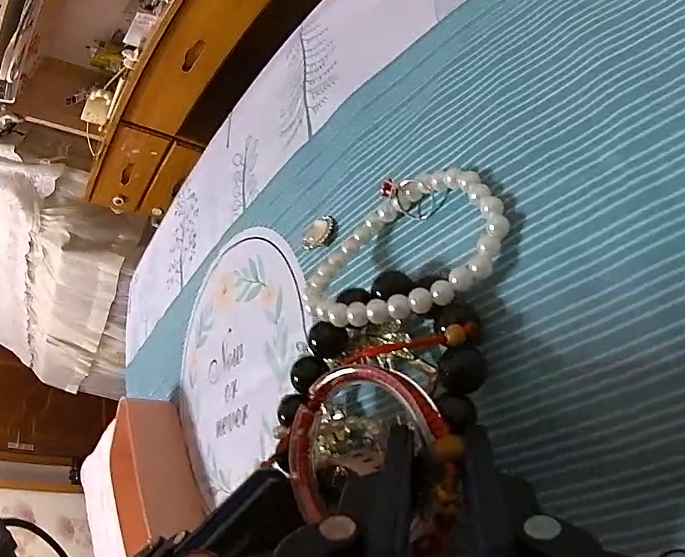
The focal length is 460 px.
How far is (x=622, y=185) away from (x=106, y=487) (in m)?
1.628

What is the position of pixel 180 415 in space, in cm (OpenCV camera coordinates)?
(-14.1, 11.1, 36.3)

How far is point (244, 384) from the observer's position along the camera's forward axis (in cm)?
27.0

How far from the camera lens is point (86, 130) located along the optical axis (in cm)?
127.7

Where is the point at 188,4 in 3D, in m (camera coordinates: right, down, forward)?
(-0.331, -0.537, 0.762)

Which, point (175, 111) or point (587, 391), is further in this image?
point (175, 111)

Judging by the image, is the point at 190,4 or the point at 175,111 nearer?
the point at 190,4

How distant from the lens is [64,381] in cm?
215.3

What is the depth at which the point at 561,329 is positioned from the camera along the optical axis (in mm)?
122

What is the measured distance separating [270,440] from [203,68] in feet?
2.993

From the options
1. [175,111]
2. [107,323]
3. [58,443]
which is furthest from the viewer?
[58,443]

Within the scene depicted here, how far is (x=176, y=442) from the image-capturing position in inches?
13.46

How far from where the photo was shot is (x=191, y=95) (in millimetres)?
973

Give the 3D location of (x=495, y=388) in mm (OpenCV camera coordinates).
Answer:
(48, 34, 136)

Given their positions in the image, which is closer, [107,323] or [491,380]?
[491,380]

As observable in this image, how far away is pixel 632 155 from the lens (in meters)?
0.113

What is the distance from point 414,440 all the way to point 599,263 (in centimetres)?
7.2

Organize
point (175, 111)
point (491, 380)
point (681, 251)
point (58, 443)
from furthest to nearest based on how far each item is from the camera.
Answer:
point (58, 443)
point (175, 111)
point (491, 380)
point (681, 251)

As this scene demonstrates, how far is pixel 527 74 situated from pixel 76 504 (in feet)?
10.395

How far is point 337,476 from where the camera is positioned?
136mm

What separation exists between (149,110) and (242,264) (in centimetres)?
88.7

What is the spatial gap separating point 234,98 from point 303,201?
2.881 feet

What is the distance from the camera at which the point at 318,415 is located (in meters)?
0.146
